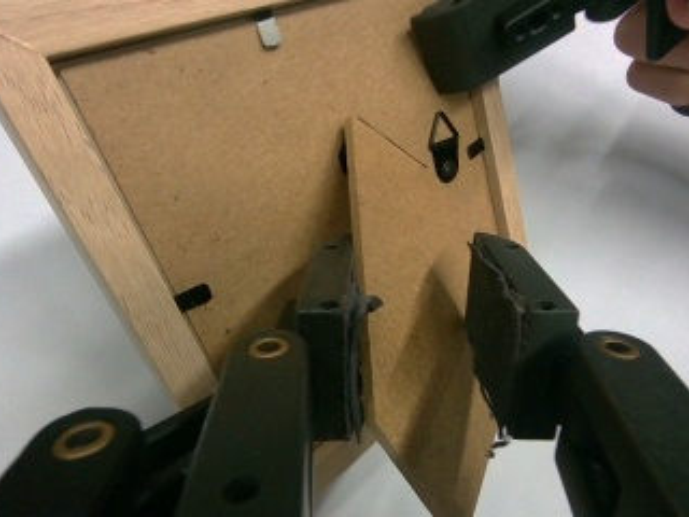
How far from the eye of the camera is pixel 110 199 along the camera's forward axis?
7.9 cm

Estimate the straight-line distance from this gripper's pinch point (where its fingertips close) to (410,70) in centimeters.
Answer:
6.3

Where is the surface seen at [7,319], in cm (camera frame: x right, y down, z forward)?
(-10.4, 1.9, 15.1)

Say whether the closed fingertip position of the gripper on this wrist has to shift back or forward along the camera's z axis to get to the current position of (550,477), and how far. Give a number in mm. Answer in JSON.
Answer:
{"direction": "forward", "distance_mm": 39}

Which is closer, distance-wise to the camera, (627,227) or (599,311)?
(599,311)

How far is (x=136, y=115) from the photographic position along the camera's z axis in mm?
83

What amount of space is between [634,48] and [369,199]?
149mm

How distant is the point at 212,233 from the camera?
10.3 centimetres

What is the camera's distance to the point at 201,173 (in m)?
0.100

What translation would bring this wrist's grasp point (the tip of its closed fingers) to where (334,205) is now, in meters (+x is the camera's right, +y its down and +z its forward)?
(-0.019, -0.016, 0.010)

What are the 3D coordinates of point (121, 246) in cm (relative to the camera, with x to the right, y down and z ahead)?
(-3.8, -0.2, 8.1)

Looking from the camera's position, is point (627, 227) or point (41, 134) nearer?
point (41, 134)

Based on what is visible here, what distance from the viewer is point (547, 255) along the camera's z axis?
0.204 m

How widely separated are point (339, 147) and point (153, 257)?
51 millimetres

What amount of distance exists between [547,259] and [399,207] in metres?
0.127

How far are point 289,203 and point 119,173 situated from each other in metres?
0.040

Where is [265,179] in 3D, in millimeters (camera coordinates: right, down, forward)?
(-18, -18, 110)

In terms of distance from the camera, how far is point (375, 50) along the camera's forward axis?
0.424 feet

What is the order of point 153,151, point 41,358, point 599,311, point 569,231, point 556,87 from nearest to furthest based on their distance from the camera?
point 153,151, point 41,358, point 599,311, point 569,231, point 556,87

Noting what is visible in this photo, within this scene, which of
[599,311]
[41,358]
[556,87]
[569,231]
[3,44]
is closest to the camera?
[3,44]

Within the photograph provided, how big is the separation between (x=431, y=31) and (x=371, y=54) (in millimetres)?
19

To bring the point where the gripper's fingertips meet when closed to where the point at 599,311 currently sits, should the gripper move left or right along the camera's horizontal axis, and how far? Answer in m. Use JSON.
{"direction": "right", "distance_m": 0.091}

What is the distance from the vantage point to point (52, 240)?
6.62 inches

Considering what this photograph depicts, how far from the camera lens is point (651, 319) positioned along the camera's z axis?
194 millimetres

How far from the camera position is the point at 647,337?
0.188 meters

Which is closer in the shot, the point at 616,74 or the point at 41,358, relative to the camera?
the point at 41,358

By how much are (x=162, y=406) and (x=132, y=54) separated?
10.3 cm
